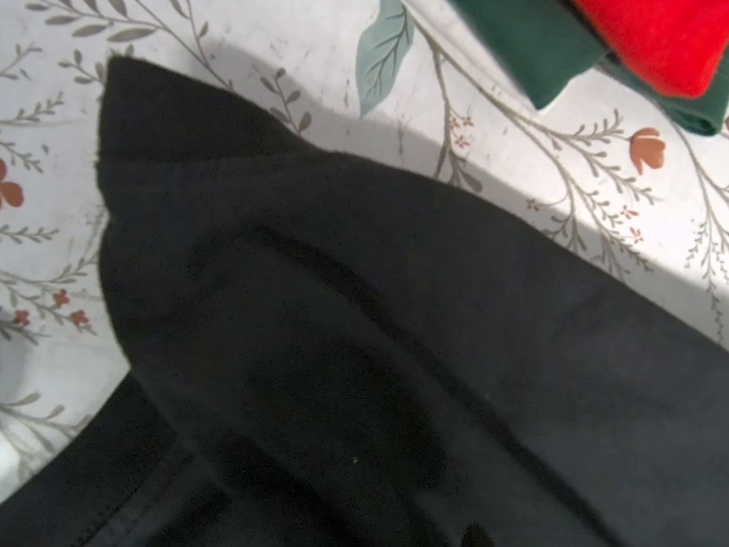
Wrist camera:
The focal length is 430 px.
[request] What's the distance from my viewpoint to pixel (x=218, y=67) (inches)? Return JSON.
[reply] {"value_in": 5.2}
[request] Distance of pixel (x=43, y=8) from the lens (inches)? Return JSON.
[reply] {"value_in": 5.0}
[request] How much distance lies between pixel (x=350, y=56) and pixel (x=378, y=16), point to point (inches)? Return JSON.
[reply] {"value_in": 0.6}
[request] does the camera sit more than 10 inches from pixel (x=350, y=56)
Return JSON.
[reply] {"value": false}
